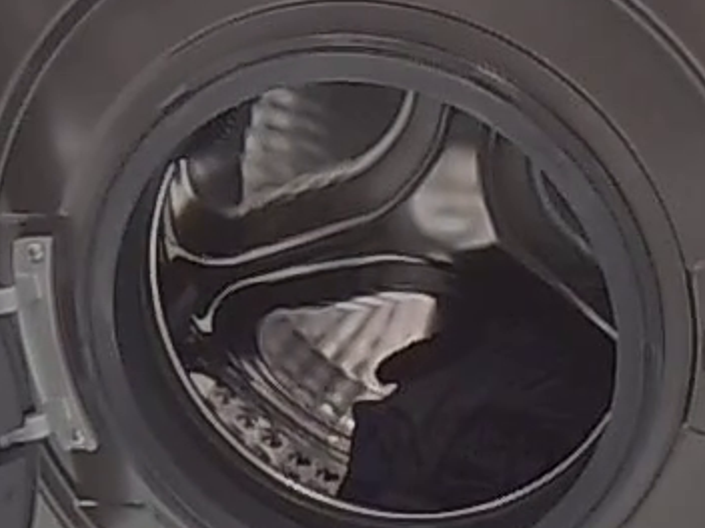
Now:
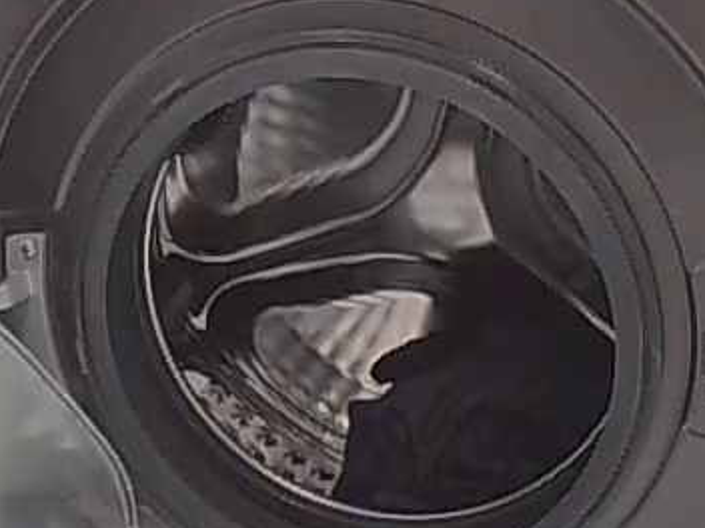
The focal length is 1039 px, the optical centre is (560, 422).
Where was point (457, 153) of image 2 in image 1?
[459, 155]
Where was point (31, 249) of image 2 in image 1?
[38, 252]
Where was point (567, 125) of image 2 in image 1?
[568, 126]
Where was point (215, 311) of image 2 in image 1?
[220, 313]
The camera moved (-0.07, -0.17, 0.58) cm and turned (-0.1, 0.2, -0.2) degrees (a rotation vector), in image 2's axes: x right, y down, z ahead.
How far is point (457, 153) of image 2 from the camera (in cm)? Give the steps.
In image 1: (459, 155)
Lens distortion: small
With the camera's turn undone = (459, 155) rotated by (0.1, -0.2, 0.2) degrees = (456, 153)
Parallax in x = 456 - 457 = -1 px, too small to triangulate
Depth ≈ 52.6 cm
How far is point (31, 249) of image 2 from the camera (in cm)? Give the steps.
In image 1: (38, 252)
Lens distortion: too large to triangulate
Depth ≈ 53.1 cm
